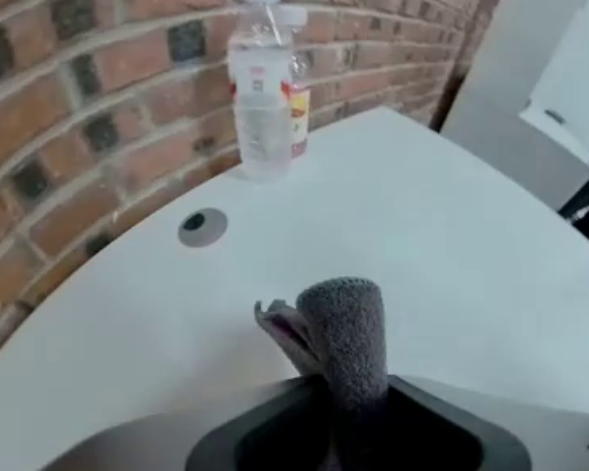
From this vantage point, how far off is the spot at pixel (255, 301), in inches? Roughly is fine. 9
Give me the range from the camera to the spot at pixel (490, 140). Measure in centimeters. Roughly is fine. 73
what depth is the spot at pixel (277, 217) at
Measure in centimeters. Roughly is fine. 30
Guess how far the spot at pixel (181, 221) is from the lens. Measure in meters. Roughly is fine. 0.30
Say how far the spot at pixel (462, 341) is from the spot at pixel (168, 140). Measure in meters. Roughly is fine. 0.40
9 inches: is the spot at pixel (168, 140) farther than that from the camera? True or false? True.
